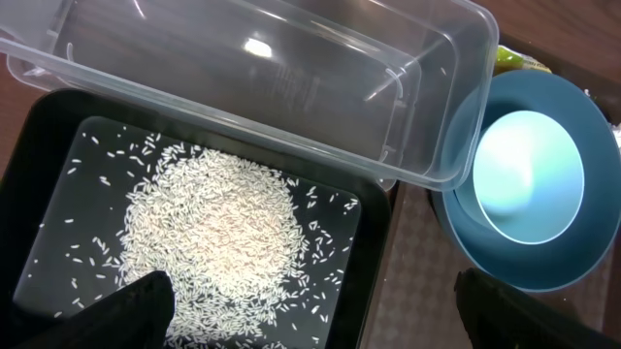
- How far forward is the black tray at (40, 165), measured from the fingertips along where the gripper points? Answer in a sentence.
- In the gripper's forward direction, the gap from the tips to the black tray at (40, 165) measures 13.9 centimeters.
- To center the gripper on the black tray at (40, 165), go left or right? Answer in a sentence.
- With respect to the fingers, the black tray at (40, 165) is located on the left.
